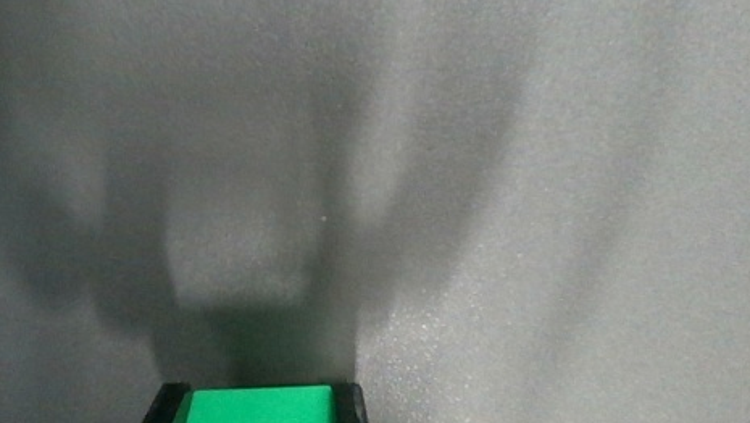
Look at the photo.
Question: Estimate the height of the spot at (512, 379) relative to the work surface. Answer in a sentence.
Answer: Its height is 0.0 cm.

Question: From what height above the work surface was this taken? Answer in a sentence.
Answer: The camera is at 14.0 cm.

